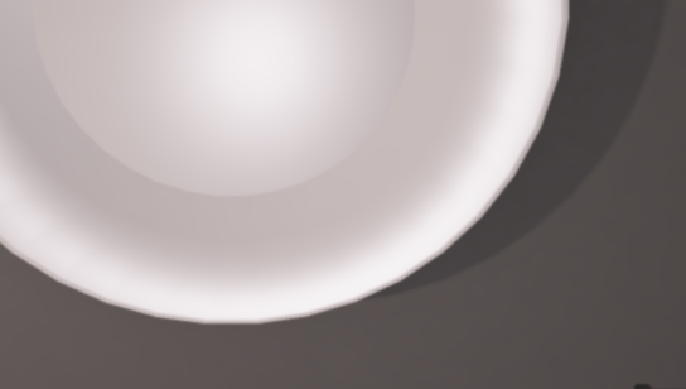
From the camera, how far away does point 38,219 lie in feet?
1.21

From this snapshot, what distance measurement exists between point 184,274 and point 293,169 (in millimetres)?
69

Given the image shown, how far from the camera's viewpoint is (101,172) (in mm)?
374

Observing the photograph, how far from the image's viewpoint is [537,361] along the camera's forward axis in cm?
44.8

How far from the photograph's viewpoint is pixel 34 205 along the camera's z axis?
1.208ft

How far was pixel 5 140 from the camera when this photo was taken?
357 mm

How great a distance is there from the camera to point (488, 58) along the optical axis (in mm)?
354

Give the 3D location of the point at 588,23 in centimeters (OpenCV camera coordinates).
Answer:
(10.1, -7.0, 36.4)

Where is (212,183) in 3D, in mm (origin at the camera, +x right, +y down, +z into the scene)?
(-58, -5, 383)

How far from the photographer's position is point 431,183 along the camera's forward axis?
14.87 inches

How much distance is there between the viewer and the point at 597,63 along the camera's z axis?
14.69 inches

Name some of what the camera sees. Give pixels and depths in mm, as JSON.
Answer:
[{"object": "plate", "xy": [220, 90], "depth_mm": 363}]
